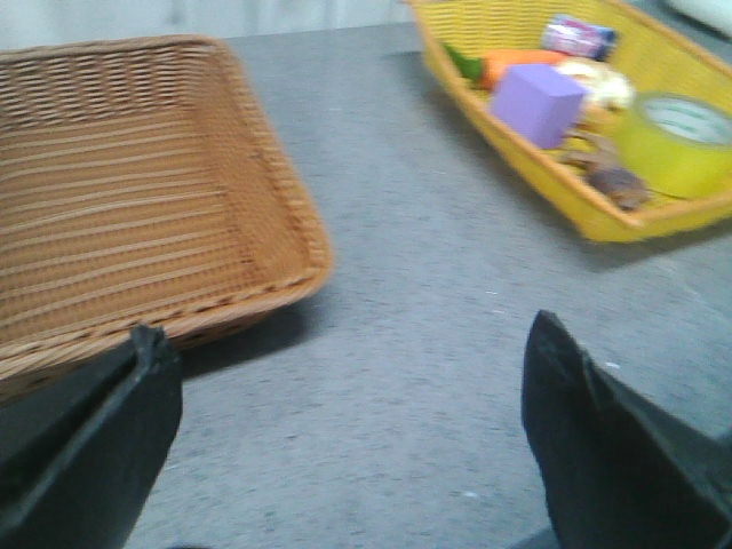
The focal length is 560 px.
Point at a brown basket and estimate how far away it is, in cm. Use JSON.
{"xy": [156, 206], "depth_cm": 42.4}
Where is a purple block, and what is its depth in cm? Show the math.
Location: (538, 100)
Opposite edges: (503, 77), (572, 124)
Span in pixels = sqrt((572 - 503)^2 + (124 - 77)^2) = 83 px
Real span: about 7.9 cm
Distance = focal length * real span / span in pixels = 560 * 7.9 / 83 = 53.3 cm
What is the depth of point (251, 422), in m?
0.318
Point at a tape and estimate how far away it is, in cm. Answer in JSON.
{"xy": [671, 137], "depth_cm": 48.3}
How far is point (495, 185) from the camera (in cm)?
50.4
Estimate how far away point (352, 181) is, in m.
0.495
